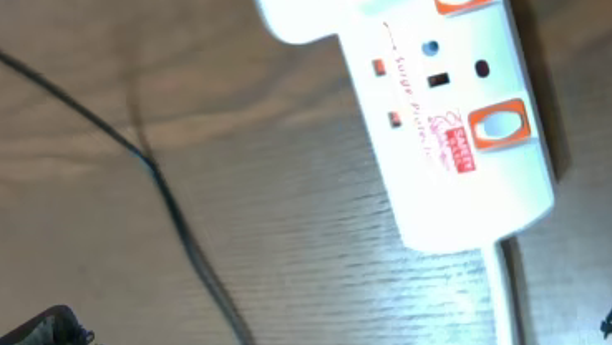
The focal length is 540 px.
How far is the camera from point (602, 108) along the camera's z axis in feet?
0.673

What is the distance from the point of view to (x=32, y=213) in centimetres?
40.3

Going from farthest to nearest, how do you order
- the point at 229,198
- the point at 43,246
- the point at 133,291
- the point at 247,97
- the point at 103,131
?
the point at 43,246
the point at 133,291
the point at 103,131
the point at 229,198
the point at 247,97

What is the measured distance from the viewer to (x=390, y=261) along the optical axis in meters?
0.275

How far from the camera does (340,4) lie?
0.618 ft

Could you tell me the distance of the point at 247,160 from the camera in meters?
0.296

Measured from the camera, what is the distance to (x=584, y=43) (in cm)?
20.1

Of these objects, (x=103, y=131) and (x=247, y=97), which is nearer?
(x=247, y=97)

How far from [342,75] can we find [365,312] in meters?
0.128

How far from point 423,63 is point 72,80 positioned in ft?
0.765

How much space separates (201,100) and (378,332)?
0.519ft

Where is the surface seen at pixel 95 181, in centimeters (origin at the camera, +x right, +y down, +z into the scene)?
(-13.7, 0.5, 35.9)

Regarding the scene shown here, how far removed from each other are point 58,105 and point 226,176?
0.132 m

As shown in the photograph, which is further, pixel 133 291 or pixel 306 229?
pixel 133 291

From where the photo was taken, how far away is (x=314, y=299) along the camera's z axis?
1.004 feet

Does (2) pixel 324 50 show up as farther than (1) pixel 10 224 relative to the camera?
No

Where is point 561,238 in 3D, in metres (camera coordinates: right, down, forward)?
(0.111, 0.028, 0.230)

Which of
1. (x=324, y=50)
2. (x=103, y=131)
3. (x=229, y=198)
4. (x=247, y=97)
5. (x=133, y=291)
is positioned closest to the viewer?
(x=324, y=50)

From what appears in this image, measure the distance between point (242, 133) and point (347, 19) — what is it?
116mm

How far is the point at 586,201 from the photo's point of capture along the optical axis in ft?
0.722

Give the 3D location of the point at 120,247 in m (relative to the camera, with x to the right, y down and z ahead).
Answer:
(-0.123, 0.050, 0.369)

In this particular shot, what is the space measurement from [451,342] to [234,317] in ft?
0.443

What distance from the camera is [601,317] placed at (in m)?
0.233
